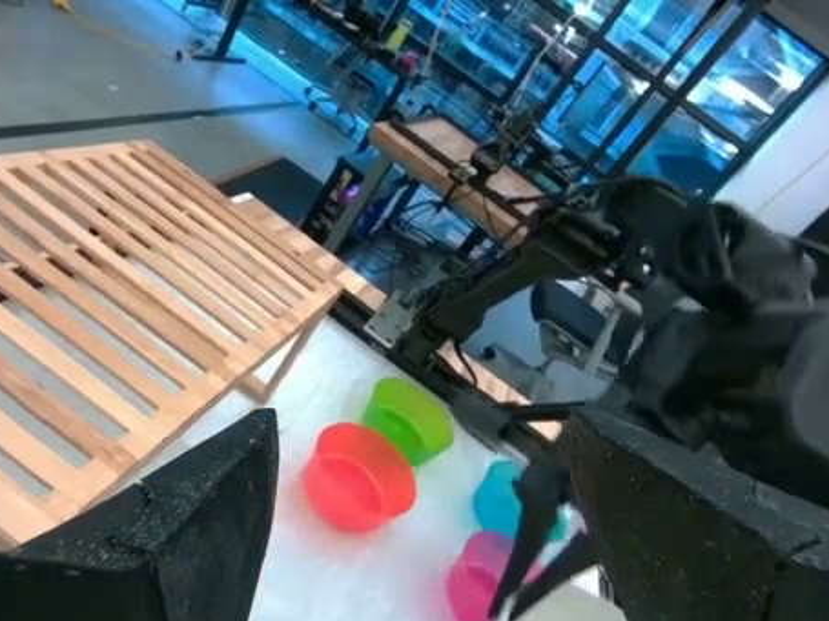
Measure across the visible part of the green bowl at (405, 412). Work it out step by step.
True span ~ 11.3 cm
Opposite edges: (374, 389), (444, 448)
Apparent span = sqrt((444 - 374)**2 + (448 - 389)**2) = 92 px
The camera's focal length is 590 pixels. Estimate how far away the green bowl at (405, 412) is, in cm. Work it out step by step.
Distance from the camera = focal length * true span / apparent span = 590 * 11.3 / 92 = 72.5 cm
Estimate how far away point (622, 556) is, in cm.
8.8
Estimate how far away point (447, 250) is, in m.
3.555
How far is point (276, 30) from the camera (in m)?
4.857
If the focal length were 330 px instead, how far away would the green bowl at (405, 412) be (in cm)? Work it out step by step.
Distance from the camera = focal length * true span / apparent span = 330 * 11.3 / 92 = 40.5 cm
